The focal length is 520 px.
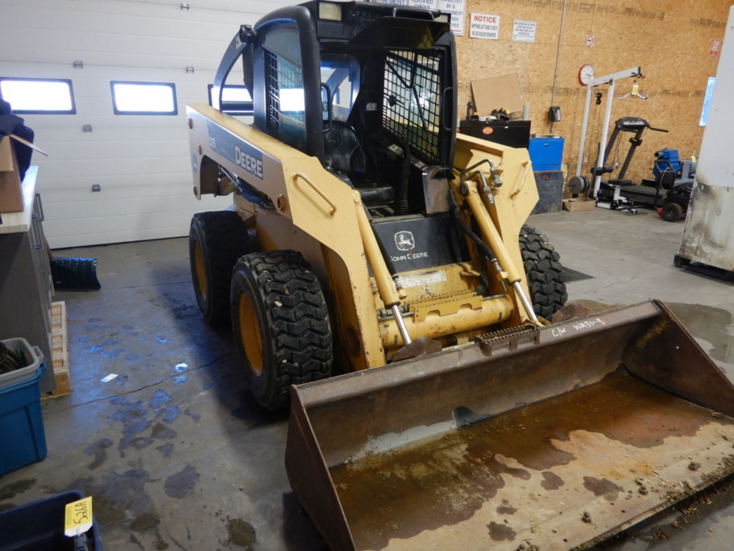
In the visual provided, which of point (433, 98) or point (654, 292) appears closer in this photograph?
point (433, 98)

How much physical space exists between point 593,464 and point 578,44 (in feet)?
28.8

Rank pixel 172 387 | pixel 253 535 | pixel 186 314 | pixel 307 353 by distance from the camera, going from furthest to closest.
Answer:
pixel 186 314 > pixel 172 387 > pixel 307 353 > pixel 253 535

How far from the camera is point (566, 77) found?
9109mm

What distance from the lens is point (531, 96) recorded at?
8.83 m

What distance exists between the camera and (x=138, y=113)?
6262 millimetres

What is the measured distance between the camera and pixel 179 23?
6.19m

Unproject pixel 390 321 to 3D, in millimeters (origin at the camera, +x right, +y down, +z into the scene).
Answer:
(121, 235, 2641)

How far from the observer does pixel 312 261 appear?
2.87 m

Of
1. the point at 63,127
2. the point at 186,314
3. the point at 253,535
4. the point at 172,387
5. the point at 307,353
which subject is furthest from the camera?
the point at 63,127

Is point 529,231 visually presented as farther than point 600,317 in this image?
Yes

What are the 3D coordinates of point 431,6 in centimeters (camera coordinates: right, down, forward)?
(95, -399, 774)

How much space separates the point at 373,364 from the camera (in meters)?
2.50

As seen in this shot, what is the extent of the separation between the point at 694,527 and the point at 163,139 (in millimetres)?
6431

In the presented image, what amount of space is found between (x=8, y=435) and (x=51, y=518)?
2.52 ft

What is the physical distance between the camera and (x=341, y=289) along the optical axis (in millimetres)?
2633

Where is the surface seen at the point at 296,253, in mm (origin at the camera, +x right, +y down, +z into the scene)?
(-377, -118, 2789)

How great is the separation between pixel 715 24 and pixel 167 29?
10502 millimetres

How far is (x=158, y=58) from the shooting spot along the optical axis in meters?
6.19

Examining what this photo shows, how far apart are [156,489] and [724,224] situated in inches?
215

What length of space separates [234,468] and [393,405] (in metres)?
0.84

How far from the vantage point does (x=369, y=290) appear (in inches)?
100

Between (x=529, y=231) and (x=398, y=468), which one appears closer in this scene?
(x=398, y=468)
